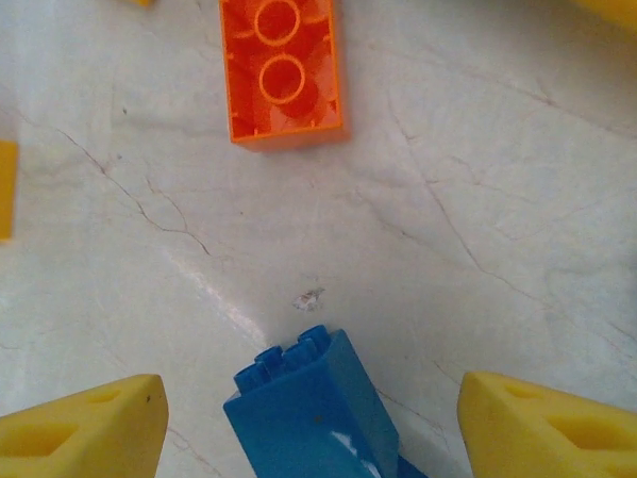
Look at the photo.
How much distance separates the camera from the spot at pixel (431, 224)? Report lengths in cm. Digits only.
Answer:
12.7
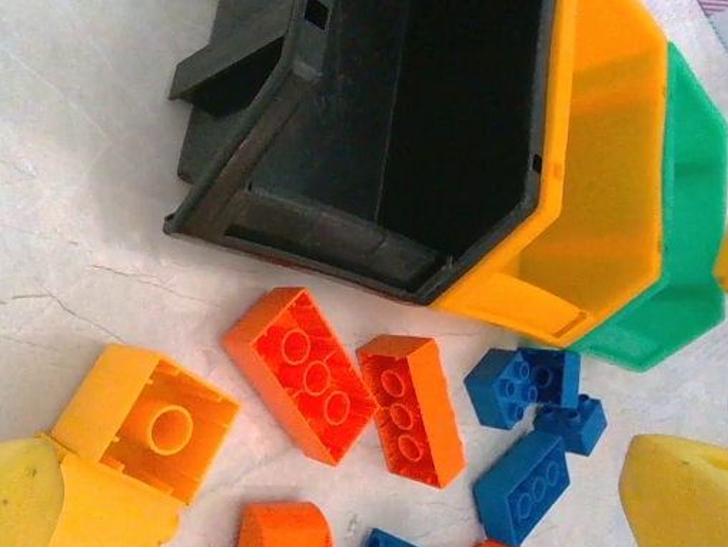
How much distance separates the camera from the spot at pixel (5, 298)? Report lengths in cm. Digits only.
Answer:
15.8
